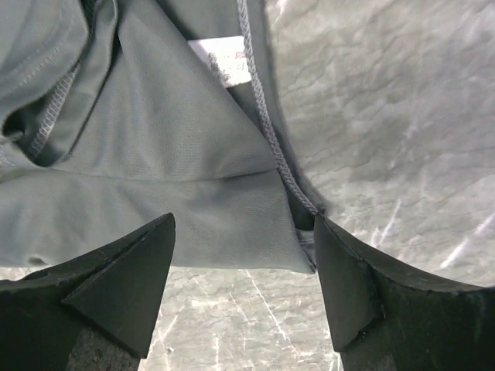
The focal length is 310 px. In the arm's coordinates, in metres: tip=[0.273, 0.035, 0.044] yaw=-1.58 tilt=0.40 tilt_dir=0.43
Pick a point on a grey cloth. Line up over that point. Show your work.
Grey cloth: pixel (134, 138)
Spot straight below the gripper: (254, 191)
Gap right in the picture ~ -0.070 m
Gap up in the picture ~ 0.026 m
Picture right, in the arm's axes = (cos(yaw), sin(yaw)) = (cos(-1.58), sin(-1.58)) = (-0.009, -1.000)
Picture up, in the arm's axes = (-sin(yaw), cos(yaw)) = (1.000, -0.009)
Move = gap right * picture right + gap up * picture up = -0.070 * (-0.009, -1.000) + 0.026 * (1.000, -0.009) = (0.027, 0.070) m
Goal = tip + move = (0.273, 0.035) + (0.027, 0.070) = (0.300, 0.105) m
Length of the move = sqrt(0.027**2 + 0.070**2) = 0.075 m
Lined up already (within 0.02 m)? 0.075 >= 0.02, so no
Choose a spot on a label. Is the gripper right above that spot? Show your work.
Label: pixel (222, 53)
Spot straight below the gripper: (254, 191)
Gap right in the picture ~ -0.016 m
Gap up in the picture ~ 0.073 m
Picture right, in the arm's axes = (cos(yaw), sin(yaw)) = (cos(-1.58), sin(-1.58)) = (-0.009, -1.000)
Picture up, in the arm's axes = (-sin(yaw), cos(yaw)) = (1.000, -0.009)
Move = gap right * picture right + gap up * picture up = -0.016 * (-0.009, -1.000) + 0.073 * (1.000, -0.009) = (0.073, 0.015) m
Goal = tip + move = (0.273, 0.035) + (0.073, 0.015) = (0.346, 0.050) m
Length of the move = sqrt(0.073**2 + 0.015**2) = 0.075 m
Lined up (within 0.02 m)? 0.075 >= 0.02, so no
